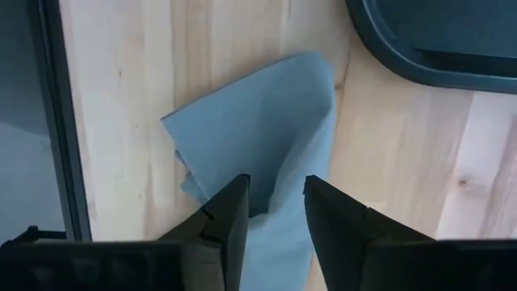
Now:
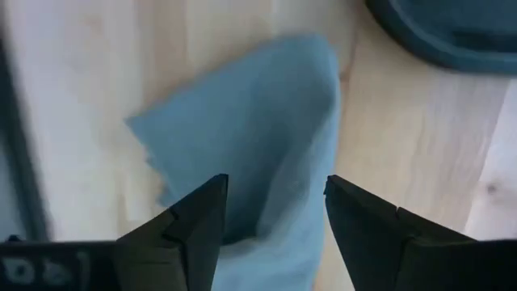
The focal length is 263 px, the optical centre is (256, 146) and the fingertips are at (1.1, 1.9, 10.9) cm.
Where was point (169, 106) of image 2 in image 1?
[195, 108]
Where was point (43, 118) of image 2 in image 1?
[88, 117]
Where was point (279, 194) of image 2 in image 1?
[284, 180]
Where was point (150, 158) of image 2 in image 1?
[177, 150]
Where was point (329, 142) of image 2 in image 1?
[326, 140]
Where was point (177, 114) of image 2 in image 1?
[201, 115]
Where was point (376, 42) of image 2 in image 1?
[364, 60]
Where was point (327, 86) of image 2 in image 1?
[325, 94]
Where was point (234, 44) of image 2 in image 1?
[251, 58]
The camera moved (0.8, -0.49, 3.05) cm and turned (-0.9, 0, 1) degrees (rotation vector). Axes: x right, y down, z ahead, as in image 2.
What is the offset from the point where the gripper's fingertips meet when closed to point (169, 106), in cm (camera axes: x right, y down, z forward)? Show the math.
Match in image 1: (195, 108)
Lens distortion: small
Corrected for the turn = (195, 108) rotated by (0.9, 0, -1) degrees = (194, 105)
Disparity in x = 194 - 169 = 25 px
Pixels from centre = 194 - 256 = -62 px
Depth = (focal length * move right - pixels from centre * move ahead) / disparity = (263 * 0.8 - (-62) * 3.05) / 25 = (210.4 - (-189.1)) / 25 = 399.5 / 25 = 16.0 cm
Right of the camera = (x - centre x) * depth / focal length = (169 - 256) * 16.0 / 263 = -5.3 cm
Down from the camera = (y - centre y) * depth / focal length = (106 - 146) * 16.0 / 263 = -2.4 cm
Offset = (right, down, depth) - fingertips = (-5.3, -2.4, 16.0) - (1.1, 1.9, 10.9) = (-6.4, -4.3, 5.1) cm
Would closing now pinch that exact spot? no
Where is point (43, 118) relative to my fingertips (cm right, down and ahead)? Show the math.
Match in image 1: (88, 117)
Lens distortion: small
Corrected for the turn = (88, 117) rotated by (0.9, 0, -1) degrees = (87, 116)
Disparity in x = 87 - 43 = 44 px
Pixels from centre = 87 - 256 = -169 px
Depth = (focal length * move right - pixels from centre * move ahead) / disparity = (263 * 0.8 - (-169) * 3.05) / 44 = (210.4 - (-515.45)) / 44 = 725.85 / 44 = 16.5 cm
Right of the camera ≈ -13.6 cm
Down from the camera ≈ -1.8 cm
Offset = (right, down, depth) - fingertips = (-13.6, -1.8, 16.5) - (1.1, 1.9, 10.9) = (-14.7, -3.7, 5.6) cm
Would closing now pinch that exact spot? no
